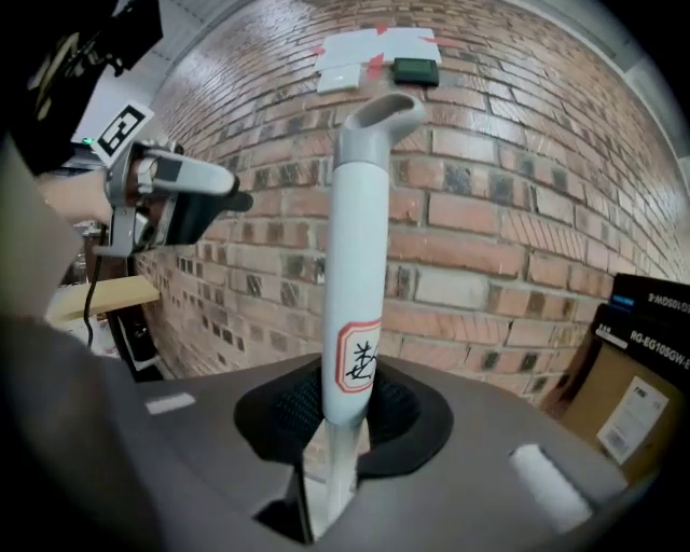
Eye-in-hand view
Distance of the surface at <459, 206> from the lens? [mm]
207

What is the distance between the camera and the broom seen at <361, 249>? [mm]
65

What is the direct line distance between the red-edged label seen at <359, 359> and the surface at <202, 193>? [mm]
164

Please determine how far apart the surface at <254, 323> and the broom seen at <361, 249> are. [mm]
390

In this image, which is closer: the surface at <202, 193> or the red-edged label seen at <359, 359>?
red-edged label seen at <359, 359>

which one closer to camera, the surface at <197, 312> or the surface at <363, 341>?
surface at <363, 341>

